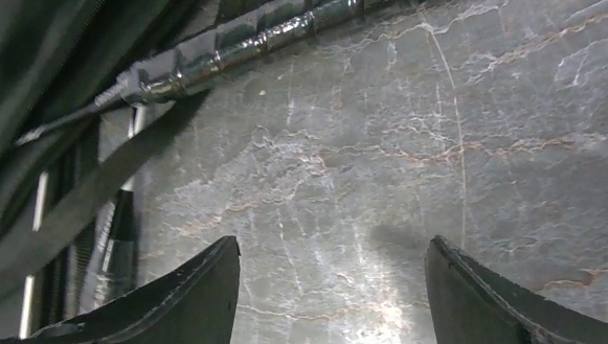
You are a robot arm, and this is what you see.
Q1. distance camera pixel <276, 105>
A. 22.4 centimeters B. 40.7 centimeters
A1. A

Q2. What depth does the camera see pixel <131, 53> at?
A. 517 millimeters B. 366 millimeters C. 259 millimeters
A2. C

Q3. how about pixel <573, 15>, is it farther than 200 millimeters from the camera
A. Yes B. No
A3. B

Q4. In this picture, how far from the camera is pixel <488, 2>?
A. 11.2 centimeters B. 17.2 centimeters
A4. B

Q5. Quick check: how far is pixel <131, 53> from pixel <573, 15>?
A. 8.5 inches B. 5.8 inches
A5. A

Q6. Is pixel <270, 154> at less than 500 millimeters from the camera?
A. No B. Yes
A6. B

